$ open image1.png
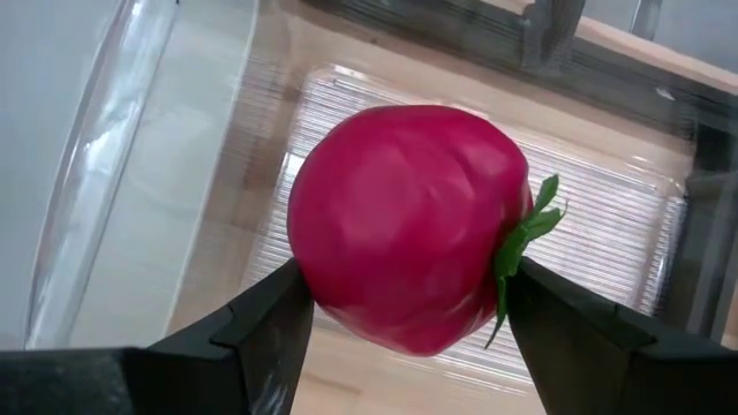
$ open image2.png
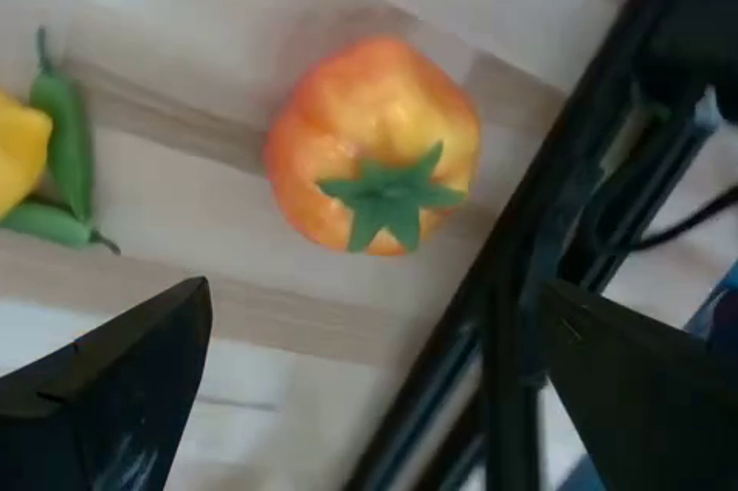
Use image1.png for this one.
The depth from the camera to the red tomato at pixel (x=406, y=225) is 77 mm.
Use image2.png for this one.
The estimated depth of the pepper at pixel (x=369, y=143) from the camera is 167 mm.
